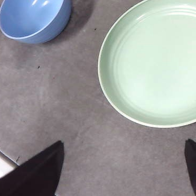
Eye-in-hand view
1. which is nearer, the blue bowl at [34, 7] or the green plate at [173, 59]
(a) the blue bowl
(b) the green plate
(b)
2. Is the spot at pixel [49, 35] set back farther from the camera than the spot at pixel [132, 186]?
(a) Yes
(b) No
(a)
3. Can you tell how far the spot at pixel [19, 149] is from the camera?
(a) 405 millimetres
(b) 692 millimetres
(a)
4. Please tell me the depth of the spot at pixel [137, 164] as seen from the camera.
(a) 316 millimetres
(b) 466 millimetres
(a)
